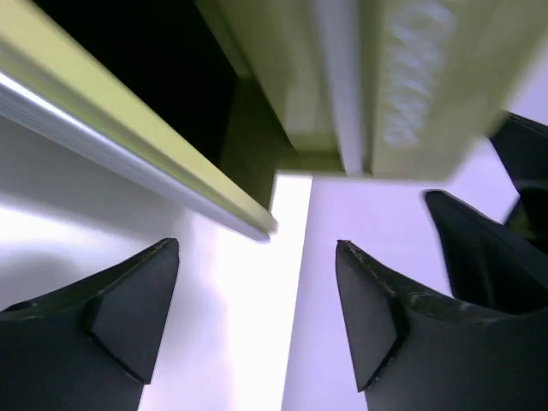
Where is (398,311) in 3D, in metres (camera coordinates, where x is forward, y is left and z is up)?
(0.076, -0.030, -0.023)

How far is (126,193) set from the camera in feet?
0.69

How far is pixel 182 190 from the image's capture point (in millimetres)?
139

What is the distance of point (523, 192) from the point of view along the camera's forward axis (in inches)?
9.46

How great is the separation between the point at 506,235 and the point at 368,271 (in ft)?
0.40

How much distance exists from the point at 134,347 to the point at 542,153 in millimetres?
252

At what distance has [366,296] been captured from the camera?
0.333 ft

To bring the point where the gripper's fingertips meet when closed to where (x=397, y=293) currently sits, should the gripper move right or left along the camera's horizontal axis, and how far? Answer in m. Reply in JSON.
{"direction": "right", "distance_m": 0.038}

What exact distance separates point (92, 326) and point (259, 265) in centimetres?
39.8

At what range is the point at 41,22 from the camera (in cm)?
7.1

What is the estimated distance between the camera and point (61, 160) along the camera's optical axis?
0.543 feet

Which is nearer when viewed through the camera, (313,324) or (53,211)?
(53,211)

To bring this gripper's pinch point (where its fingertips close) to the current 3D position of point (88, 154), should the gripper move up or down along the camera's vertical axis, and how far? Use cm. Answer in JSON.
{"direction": "up", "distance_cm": 3.3}

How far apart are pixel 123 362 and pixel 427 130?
17.2cm

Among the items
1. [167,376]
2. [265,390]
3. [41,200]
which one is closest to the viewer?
[41,200]

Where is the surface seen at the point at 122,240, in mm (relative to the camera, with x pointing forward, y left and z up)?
(210, 91, -20)

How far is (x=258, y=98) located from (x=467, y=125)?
0.555 feet

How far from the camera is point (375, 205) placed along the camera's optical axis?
2.673ft

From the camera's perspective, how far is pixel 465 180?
0.77 meters

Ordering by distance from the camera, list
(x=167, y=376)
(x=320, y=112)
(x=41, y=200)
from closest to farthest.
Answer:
(x=41, y=200) → (x=320, y=112) → (x=167, y=376)

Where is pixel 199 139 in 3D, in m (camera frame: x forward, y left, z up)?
(0.254, 0.051, 0.052)

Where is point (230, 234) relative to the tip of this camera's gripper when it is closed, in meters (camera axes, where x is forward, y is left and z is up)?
(0.221, 0.035, -0.011)

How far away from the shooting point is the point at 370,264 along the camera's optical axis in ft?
0.36

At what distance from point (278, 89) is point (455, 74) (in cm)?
8.6

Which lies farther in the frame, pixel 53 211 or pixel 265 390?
pixel 265 390

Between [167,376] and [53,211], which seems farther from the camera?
[167,376]

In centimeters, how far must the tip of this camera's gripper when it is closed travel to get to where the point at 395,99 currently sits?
9.2
